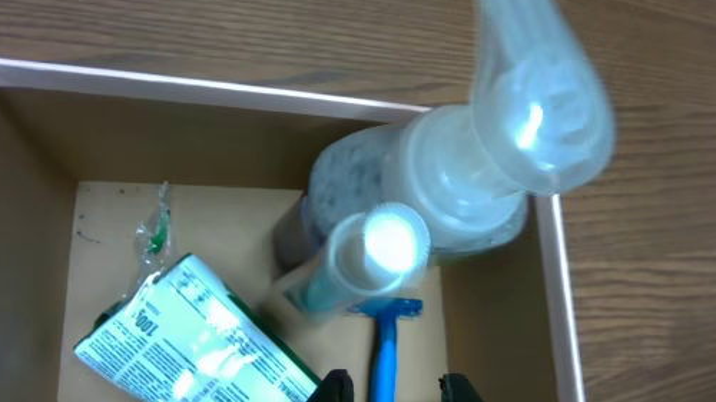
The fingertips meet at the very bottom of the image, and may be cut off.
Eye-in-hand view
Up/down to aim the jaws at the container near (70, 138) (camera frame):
up
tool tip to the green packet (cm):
12.5
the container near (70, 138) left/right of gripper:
left
